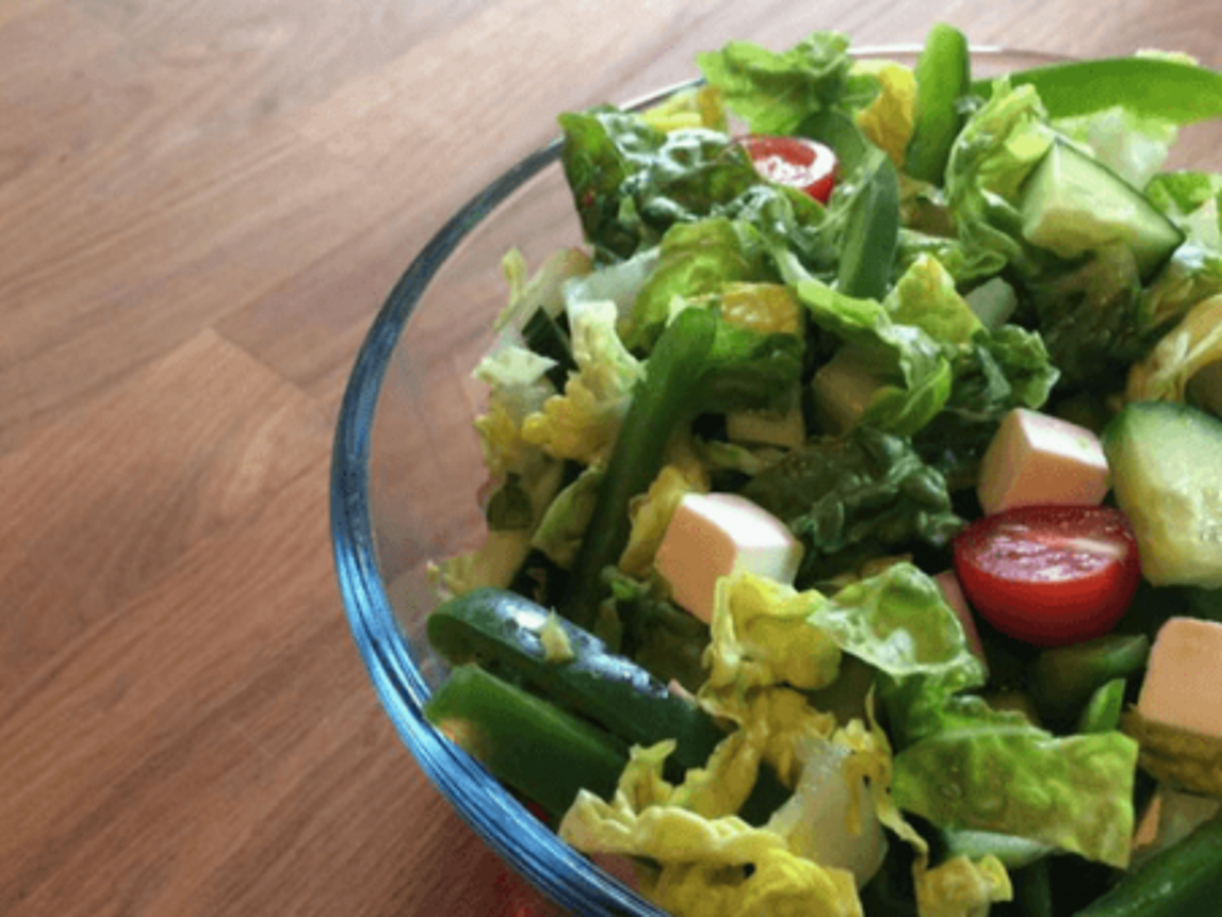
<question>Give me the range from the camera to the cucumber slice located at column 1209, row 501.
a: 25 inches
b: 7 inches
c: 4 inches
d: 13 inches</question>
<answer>d</answer>
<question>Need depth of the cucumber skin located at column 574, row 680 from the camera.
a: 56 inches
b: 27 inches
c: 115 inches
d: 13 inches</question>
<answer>d</answer>
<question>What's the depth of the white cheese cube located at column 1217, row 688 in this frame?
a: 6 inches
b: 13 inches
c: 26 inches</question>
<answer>b</answer>
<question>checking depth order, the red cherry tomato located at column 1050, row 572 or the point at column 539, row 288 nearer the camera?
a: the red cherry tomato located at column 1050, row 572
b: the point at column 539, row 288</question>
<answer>a</answer>
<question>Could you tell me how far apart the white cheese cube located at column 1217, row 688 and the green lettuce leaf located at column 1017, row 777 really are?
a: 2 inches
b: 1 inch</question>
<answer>b</answer>
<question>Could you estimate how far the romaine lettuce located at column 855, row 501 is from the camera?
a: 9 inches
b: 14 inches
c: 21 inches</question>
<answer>b</answer>
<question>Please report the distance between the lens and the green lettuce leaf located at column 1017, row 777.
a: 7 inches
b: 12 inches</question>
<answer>b</answer>
